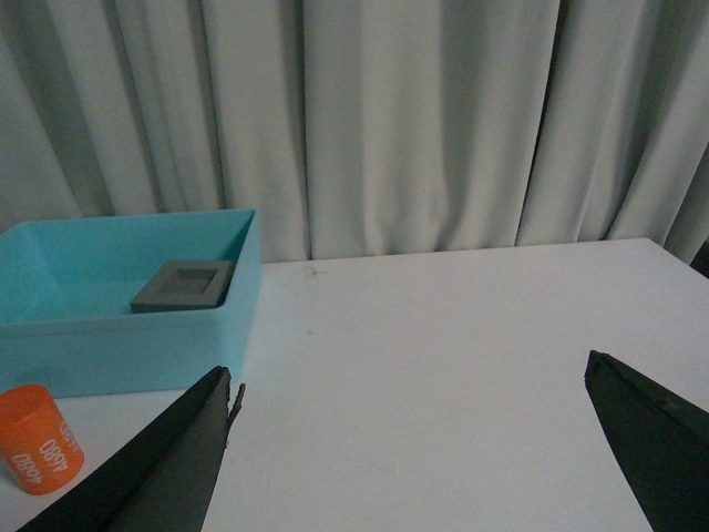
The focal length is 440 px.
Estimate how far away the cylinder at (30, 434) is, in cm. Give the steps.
Real size: about 9.2 cm
Opposite edges: (6, 391), (60, 487)
Apparent size = sqrt((60 - 6)^2 + (487 - 391)^2) = 110 px
Distance = focal length * real size / apparent size = 440 * 9.2 / 110 = 36.8 cm
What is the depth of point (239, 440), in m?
0.41
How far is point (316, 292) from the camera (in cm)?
60.9
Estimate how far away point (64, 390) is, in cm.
44.5
